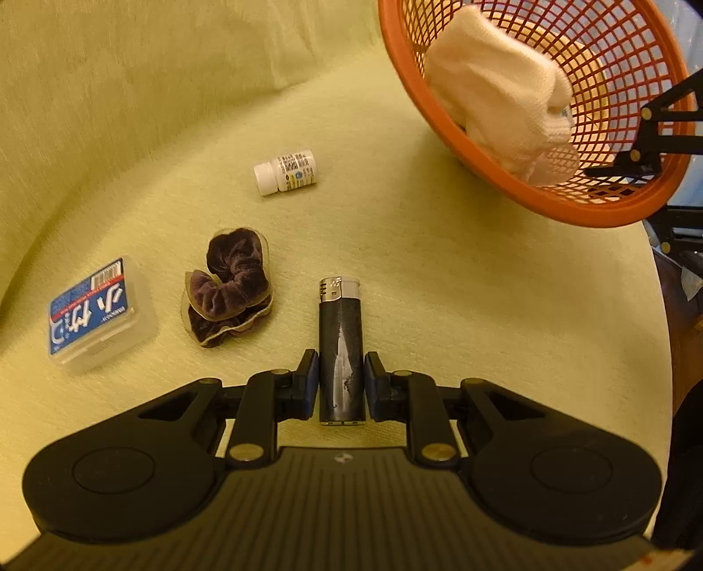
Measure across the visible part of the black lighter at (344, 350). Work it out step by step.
Actual size ≈ 2.0 cm
Edges: (319, 350), (362, 350)
Size in the image = 362 - 319 = 43 px
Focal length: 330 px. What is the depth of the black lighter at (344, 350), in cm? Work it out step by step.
Distance = focal length × actual size / size in the image = 330 × 2.0 / 43 = 15.3 cm
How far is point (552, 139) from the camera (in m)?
0.13
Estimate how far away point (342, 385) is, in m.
0.14
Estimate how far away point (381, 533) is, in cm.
4.0
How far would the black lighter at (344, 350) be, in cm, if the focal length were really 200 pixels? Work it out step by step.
Distance = focal length × actual size / size in the image = 200 × 2.0 / 43 = 9.3 cm
